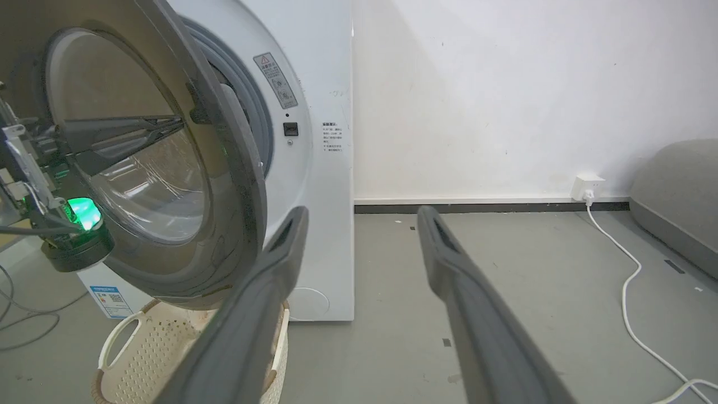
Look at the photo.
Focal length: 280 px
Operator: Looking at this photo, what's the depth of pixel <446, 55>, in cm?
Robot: Looks like 82.4 centimeters.
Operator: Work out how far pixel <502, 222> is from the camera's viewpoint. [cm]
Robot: Roughly 104.6 centimeters.
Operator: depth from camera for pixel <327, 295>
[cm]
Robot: It's 60.2 centimeters away.
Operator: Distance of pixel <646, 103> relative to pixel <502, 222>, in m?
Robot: Best guess: 0.620 meters.
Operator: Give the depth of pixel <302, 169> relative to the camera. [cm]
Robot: Maybe 47.3 centimeters.
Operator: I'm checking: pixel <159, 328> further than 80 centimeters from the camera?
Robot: no
